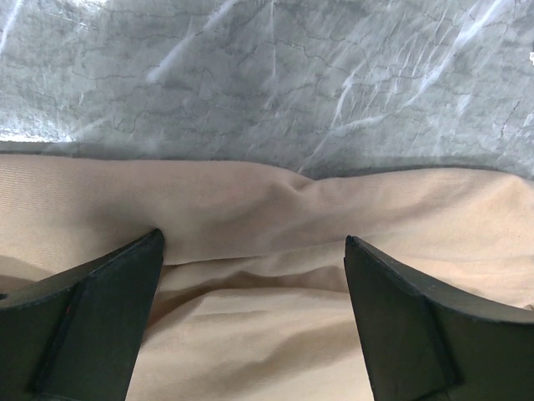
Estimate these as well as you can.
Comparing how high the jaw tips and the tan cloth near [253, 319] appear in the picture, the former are higher.
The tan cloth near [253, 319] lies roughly 64 millimeters from the fingertips.
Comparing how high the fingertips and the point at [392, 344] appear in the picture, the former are higher.
